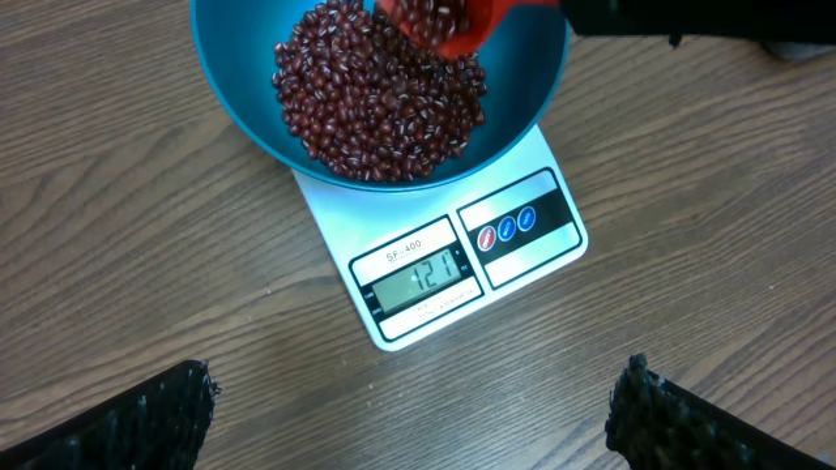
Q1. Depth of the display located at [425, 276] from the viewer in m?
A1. 0.260 m

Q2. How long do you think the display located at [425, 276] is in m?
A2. 0.052 m

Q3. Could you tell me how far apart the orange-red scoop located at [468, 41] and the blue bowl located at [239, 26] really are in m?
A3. 0.120 m

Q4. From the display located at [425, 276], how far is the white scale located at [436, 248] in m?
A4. 0.018 m

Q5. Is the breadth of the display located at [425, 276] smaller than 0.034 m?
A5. yes

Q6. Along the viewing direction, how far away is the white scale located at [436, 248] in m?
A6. 0.260 m

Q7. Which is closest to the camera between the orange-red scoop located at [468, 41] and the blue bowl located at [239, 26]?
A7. the orange-red scoop

